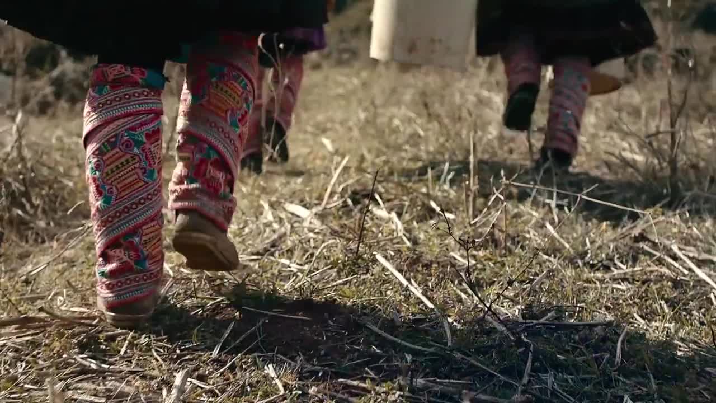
> Would the black velvet shoe located at (521, 107) make it through a 3 centimetres-wide passage?
(A) No
(B) Yes
(A)
> Would the tan leather shoe located at (203, 244) make it through a 4.5 centimetres-wide passage?
(A) No
(B) Yes
(A)
> Work out how far the tan leather shoe located at (203, 244) is from the camera's viewpoint.
(A) 198 centimetres
(B) 321 centimetres
(C) 520 centimetres
(D) 843 centimetres
(A)
> How much distance separates the camera from the black velvet shoe located at (521, 107)?
(A) 143 centimetres
(B) 206 centimetres
(C) 298 centimetres
(D) 430 centimetres
(C)
